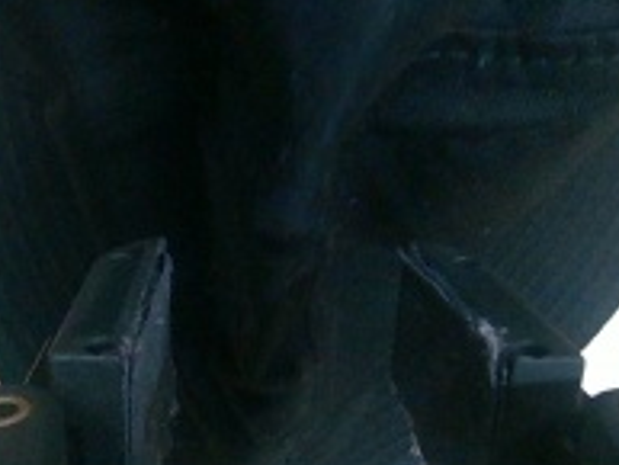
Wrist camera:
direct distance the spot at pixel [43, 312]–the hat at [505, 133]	14 cm.
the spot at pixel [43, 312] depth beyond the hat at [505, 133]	7 cm.
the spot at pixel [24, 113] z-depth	20 cm.
